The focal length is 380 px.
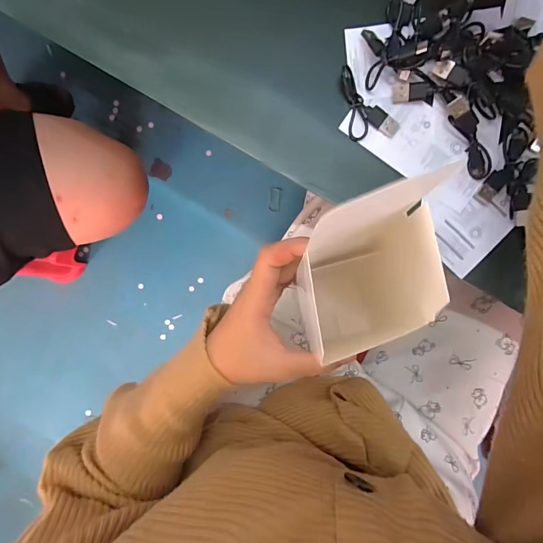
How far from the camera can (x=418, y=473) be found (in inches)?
14.43

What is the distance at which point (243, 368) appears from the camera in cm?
27.4

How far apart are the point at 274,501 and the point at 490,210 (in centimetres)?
27.0

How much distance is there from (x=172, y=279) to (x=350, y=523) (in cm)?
97.4

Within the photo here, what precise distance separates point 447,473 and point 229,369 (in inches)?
12.18

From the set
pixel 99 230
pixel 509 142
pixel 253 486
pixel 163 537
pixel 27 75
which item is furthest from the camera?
pixel 27 75

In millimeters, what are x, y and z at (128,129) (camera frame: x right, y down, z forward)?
(-399, -398, 1057)

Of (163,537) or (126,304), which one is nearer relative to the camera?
(163,537)

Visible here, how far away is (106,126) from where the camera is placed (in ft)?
3.479

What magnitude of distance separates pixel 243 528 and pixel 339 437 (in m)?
0.182

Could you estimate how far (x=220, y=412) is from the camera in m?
0.413

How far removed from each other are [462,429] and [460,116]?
1.152 feet

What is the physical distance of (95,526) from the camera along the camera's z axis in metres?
0.243

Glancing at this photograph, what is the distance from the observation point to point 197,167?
3.384 ft

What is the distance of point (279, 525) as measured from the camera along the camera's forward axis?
8.93 inches

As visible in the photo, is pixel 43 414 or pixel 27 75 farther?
pixel 43 414

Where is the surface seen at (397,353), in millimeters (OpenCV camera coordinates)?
(165, 107, 497)

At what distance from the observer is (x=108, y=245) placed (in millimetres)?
1059

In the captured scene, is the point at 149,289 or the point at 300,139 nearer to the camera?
the point at 300,139

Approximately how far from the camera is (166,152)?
104.3cm

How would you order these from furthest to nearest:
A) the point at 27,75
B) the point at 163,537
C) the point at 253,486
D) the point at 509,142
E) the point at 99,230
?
the point at 27,75, the point at 99,230, the point at 509,142, the point at 253,486, the point at 163,537

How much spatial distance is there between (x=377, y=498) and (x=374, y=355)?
292 millimetres

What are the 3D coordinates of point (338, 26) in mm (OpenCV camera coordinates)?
(53, -196, 303)
